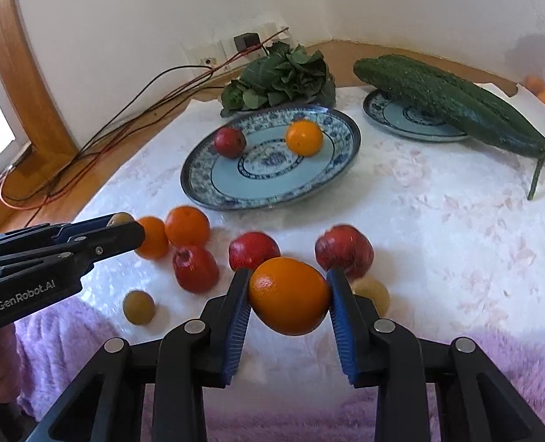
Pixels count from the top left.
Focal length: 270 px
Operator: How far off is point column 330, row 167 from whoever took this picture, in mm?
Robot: 227 mm
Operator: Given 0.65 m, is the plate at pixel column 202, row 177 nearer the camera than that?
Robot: Yes
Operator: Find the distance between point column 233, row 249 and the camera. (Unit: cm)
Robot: 16.7 cm
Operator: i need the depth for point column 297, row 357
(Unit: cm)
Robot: 13.5 cm
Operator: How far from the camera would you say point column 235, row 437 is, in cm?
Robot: 10.8 cm
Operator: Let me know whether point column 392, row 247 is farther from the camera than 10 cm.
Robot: Yes
